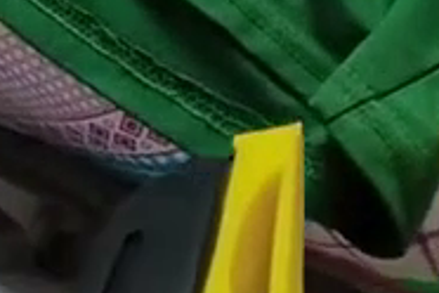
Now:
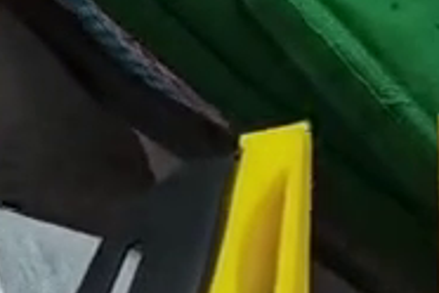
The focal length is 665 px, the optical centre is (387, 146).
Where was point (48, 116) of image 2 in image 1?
out of view
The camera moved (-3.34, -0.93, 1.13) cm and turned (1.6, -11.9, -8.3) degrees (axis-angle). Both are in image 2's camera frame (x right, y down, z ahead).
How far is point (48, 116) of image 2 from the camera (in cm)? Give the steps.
In image 1: out of view, so can't triangulate
Estimated depth ≈ 41.4 cm
